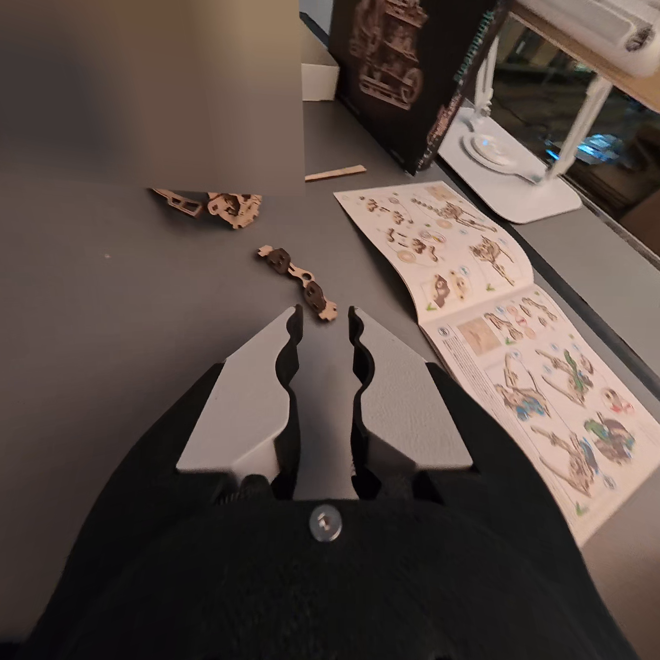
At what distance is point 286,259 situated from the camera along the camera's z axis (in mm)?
192

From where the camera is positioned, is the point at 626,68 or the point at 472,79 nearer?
the point at 626,68

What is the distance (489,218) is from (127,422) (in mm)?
361

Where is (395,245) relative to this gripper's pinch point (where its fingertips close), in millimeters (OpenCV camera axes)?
(56, -57, 77)

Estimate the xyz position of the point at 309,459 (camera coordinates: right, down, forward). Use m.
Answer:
(-0.011, 0.069, 0.149)

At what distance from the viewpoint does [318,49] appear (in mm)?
343

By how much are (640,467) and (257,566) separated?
0.271m

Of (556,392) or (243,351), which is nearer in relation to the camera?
(243,351)

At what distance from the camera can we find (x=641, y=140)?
85.02 inches

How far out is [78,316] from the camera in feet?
0.519

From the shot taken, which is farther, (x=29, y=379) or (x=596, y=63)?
(x=596, y=63)

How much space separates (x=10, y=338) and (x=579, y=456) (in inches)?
13.53

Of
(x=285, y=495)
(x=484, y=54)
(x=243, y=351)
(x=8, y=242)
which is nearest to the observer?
(x=243, y=351)

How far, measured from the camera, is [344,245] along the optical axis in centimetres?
23.1

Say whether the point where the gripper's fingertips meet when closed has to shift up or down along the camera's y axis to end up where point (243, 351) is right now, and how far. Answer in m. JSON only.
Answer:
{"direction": "down", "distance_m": 0.021}

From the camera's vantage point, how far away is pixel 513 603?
0.041 meters

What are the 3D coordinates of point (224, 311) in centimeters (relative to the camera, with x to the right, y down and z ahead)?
(-6.8, -1.2, 17.9)

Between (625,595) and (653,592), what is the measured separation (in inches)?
0.80

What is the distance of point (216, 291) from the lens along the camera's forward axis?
0.185 m

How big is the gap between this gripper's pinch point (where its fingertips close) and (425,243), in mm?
134

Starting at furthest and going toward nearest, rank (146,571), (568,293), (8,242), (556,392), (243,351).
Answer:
(568,293) → (556,392) → (8,242) → (243,351) → (146,571)

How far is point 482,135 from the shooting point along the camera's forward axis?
36.5 cm

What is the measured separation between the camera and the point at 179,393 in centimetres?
15.0

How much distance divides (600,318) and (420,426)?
29.6 cm

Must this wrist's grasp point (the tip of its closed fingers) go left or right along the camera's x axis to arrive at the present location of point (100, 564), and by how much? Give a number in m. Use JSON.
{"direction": "left", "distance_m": 0.039}

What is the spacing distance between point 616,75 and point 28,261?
413 millimetres

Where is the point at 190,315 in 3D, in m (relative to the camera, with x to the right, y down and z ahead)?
(-0.087, -0.009, 0.173)
